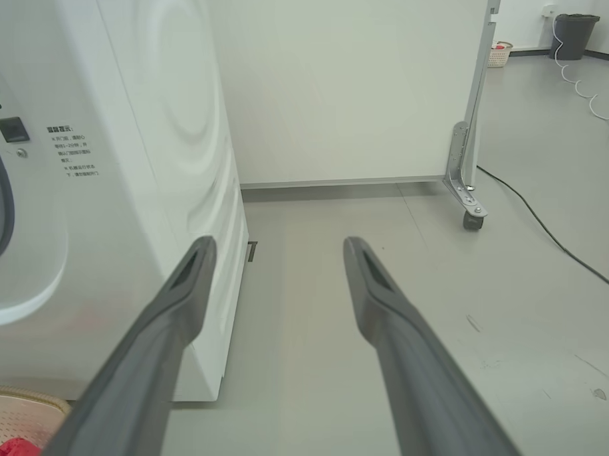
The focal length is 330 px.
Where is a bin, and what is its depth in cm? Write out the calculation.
Location: (573, 25)
Edge pixels: (552, 34), (588, 39)
Size in pixels = √((588 − 552)² + (39 − 34)²) = 36 px
Physical size ≈ 27.0 cm
Depth = focal length × physical size ÷ size in pixels = 330 × 27.0 ÷ 36 = 247.5 cm
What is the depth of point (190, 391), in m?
0.493
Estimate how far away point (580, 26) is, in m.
2.347
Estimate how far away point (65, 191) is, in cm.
28.6
